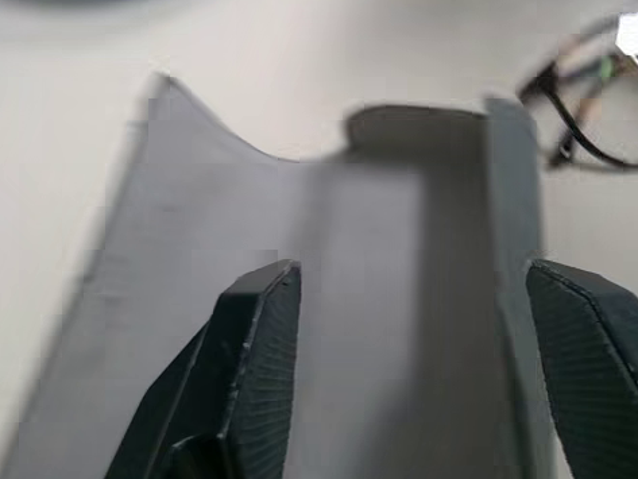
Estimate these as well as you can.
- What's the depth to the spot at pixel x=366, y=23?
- ~213 mm
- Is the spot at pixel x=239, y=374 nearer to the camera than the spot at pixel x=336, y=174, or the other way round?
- The spot at pixel x=239, y=374
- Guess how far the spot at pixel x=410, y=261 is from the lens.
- ~154 mm
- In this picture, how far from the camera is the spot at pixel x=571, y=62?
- ~180 mm
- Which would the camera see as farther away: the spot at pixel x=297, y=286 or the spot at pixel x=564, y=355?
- The spot at pixel x=297, y=286
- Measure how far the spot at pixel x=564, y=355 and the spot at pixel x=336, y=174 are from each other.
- ~109 mm
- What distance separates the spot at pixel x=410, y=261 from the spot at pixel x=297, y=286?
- ~54 mm
